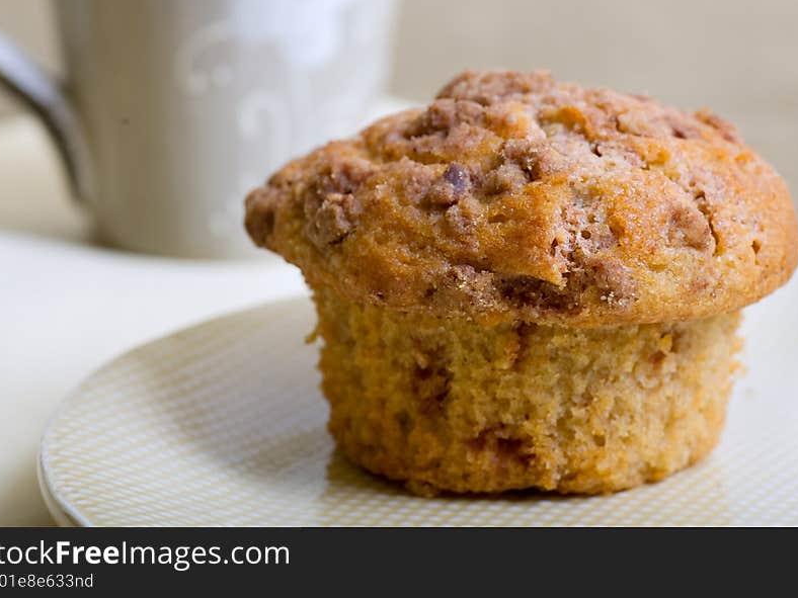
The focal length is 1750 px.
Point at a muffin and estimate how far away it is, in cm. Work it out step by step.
Location: (530, 281)
Edges: (254, 241), (793, 269)
Apparent span = √((793 − 254)² + (269 − 241)²) = 540 px
Real span ≈ 8.2 cm
Depth = focal length × real span ÷ apparent span = 1750 × 8.2 ÷ 540 = 26.6 cm
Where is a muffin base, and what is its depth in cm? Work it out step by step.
Location: (522, 399)
Edges: (324, 393), (725, 405)
Apparent span = √((725 − 324)² + (405 − 393)²) = 401 px
Real span ≈ 6.1 cm
Depth = focal length × real span ÷ apparent span = 1750 × 6.1 ÷ 401 = 26.6 cm
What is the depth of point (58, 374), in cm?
32.7
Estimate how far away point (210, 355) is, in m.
0.307
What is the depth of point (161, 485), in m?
0.261
